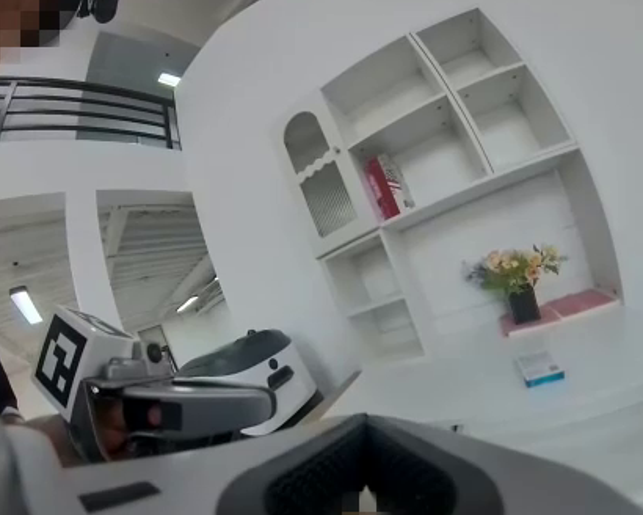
Q1. I need the actual distance from the point at (513, 317) to the point at (193, 317), not the on-screen one. Measure in centimeters. Number only.
A1. 700.6

Q2. Estimate depth: the point at (289, 219). Measure in centimeters. Number only.
A2. 137.3

Q3. Tell me how far it is between the point at (544, 409) and the point at (297, 104). Measure in centimeters. Number only.
A3. 129.3

Q4. How far off is the point at (544, 409) from whoever took this picture in centimeters? Number only.
A4. 26.1

Q5. Is it more than 40 centimeters from the camera to the point at (513, 317)?
A5. Yes

